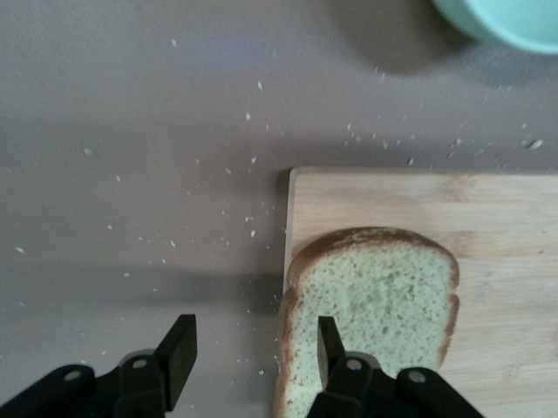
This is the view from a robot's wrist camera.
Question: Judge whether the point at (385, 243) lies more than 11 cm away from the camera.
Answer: Yep

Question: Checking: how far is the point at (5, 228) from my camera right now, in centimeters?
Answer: It's about 18.3 cm away.

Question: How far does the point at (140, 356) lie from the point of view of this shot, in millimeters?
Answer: 118 mm.

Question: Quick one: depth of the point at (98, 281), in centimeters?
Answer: 20.1 cm from the camera.

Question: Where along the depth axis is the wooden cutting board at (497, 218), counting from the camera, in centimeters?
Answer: I'd estimate 20.7 cm.

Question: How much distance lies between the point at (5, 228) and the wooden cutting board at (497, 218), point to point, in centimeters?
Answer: About 28.5 cm apart.

